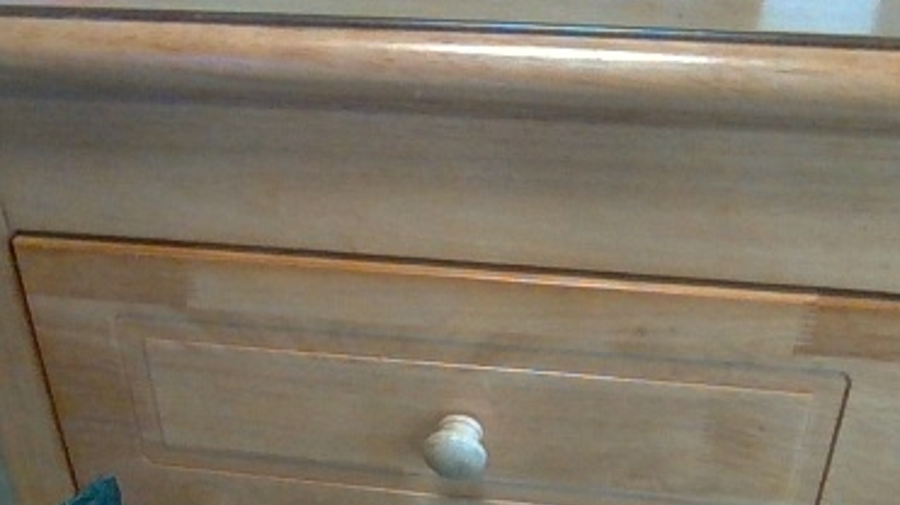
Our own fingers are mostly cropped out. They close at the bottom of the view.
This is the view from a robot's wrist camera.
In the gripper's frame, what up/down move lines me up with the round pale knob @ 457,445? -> down 18.1 cm
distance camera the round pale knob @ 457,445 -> 39.0 cm
